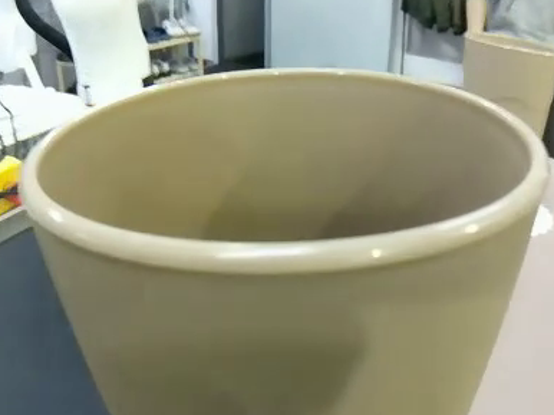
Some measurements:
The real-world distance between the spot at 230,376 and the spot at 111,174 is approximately 5.6 cm.
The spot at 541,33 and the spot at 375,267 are 191.2 cm apart.
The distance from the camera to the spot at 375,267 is 5.4 cm.
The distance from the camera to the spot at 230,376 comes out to 5.9 cm.
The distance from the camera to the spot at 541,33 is 160.8 cm.
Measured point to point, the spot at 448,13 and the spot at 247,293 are 389.9 cm apart.
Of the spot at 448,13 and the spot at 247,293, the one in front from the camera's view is the spot at 247,293.
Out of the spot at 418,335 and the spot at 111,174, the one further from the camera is the spot at 111,174.
